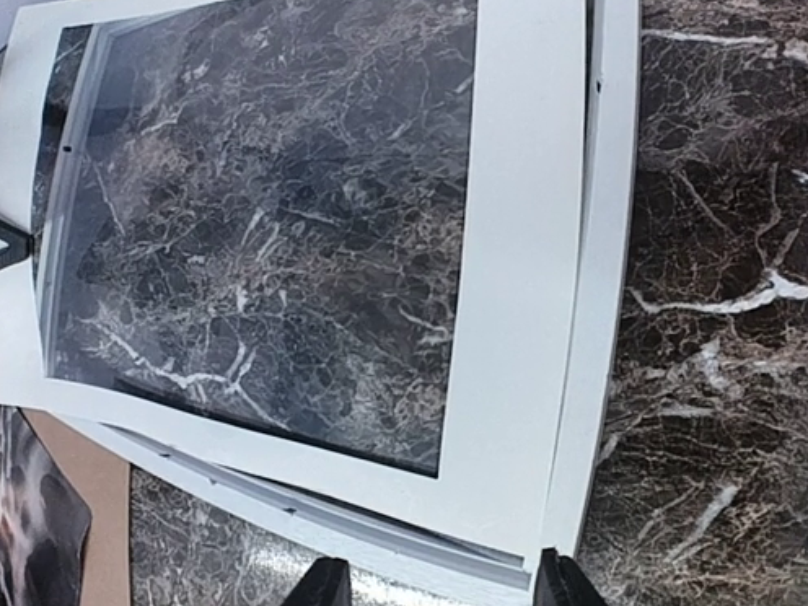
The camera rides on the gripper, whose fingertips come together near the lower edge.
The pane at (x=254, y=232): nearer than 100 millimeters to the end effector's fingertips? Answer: No.
